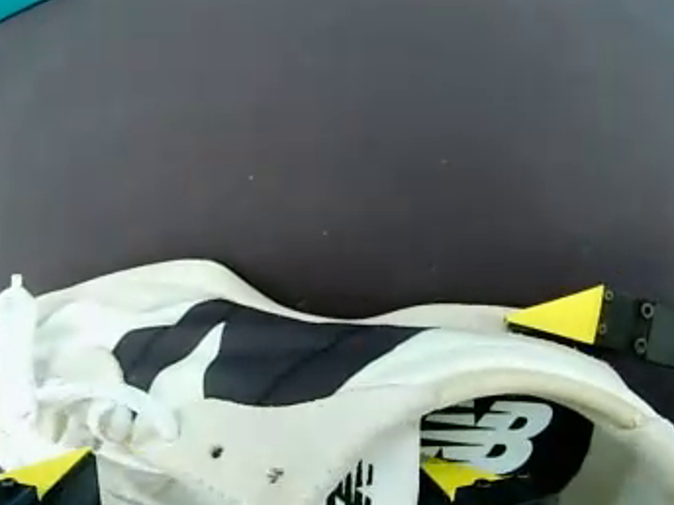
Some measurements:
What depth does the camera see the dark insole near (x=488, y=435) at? Its depth is about 13.3 cm.
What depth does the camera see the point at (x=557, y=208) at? Its depth is about 16.9 cm.
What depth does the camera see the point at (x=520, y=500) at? Its depth is about 6.9 cm.
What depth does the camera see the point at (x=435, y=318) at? Its depth is about 15.8 cm.
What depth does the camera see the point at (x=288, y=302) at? Its depth is about 17.4 cm.
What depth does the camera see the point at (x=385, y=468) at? Its depth is about 8.5 cm.
